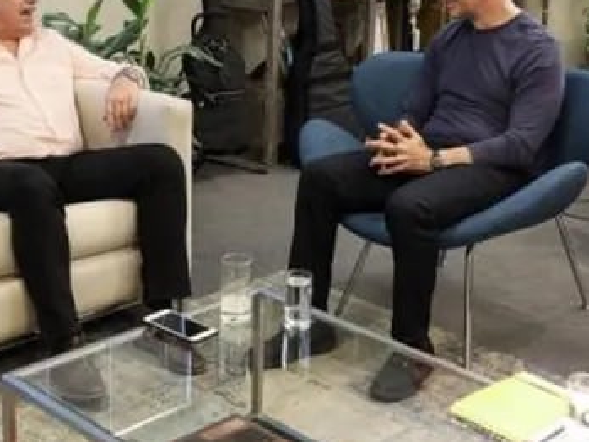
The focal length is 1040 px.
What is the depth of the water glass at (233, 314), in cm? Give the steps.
Edge pixels: (237, 252), (232, 376)
Real span parallel to the image plane ≈ 27.2 cm
Span in the image = √((237 - 232)² + (376 - 252)²) = 124 px
Depth = focal length · real span / span in the image = 1040 · 27.2 / 124 = 228.1 cm
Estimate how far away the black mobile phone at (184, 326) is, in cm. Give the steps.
Edge pixels: (144, 318), (217, 333)
Real span parallel to the image plane ≈ 15.9 cm
Span in the image = √((217 - 144)² + (333 - 318)²) = 75 px
Depth = focal length · real span / span in the image = 1040 · 15.9 / 75 = 220.5 cm
